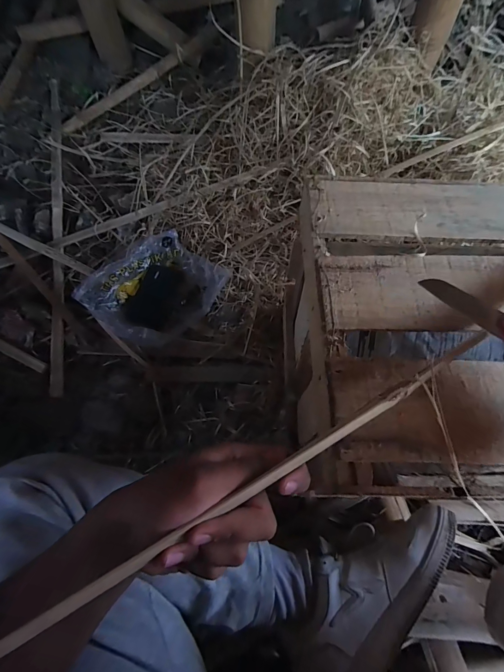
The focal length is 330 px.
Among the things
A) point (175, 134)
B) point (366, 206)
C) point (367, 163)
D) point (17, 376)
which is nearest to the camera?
point (366, 206)

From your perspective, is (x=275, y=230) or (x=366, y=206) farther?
(x=275, y=230)

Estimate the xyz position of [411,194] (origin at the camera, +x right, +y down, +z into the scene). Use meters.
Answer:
(0.196, -0.174, 0.402)

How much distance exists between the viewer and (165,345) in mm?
694

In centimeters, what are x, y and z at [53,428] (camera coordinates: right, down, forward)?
(-38.5, 18.0, 63.5)

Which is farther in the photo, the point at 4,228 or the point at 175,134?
the point at 175,134

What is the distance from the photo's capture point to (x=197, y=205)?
2.591 feet

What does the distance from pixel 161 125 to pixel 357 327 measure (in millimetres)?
931

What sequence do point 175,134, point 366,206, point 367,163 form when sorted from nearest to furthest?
point 366,206
point 367,163
point 175,134

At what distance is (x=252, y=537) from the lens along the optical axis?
0.707 ft

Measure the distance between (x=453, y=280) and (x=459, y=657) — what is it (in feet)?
1.782

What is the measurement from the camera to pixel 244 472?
223 mm

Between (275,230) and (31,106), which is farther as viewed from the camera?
(31,106)

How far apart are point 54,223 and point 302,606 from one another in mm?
923

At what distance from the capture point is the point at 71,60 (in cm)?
98.8

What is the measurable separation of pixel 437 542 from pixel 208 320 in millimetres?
546

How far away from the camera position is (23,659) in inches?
10.99

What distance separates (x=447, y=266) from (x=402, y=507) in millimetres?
427

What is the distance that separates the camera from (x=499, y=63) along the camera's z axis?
824 mm

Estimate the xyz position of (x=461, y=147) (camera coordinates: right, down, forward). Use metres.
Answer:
(0.482, -0.433, 0.751)

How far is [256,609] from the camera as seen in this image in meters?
0.410

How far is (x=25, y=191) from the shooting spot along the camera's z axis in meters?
0.837

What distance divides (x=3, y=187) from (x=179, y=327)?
63.4 centimetres
